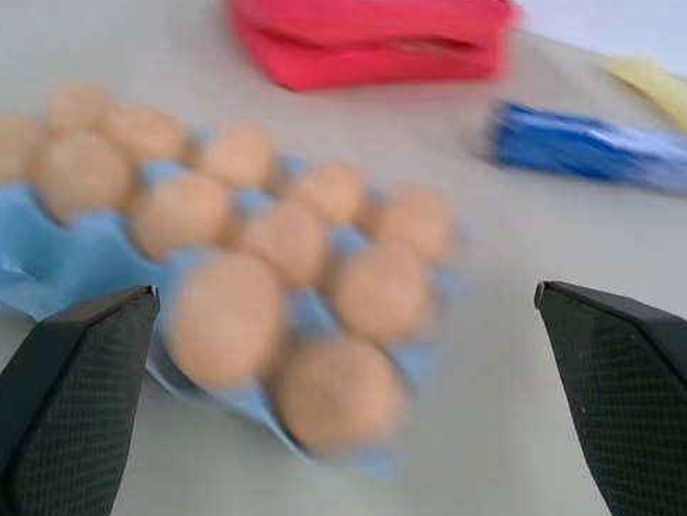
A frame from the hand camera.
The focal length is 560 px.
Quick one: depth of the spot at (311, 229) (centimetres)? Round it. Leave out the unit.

23

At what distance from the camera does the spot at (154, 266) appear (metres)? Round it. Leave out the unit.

0.23

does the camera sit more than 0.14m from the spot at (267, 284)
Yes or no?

yes

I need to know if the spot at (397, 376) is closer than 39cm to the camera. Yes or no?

yes

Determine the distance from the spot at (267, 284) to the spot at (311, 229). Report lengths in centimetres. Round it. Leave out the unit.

5

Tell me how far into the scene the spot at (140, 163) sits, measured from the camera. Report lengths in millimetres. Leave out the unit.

267

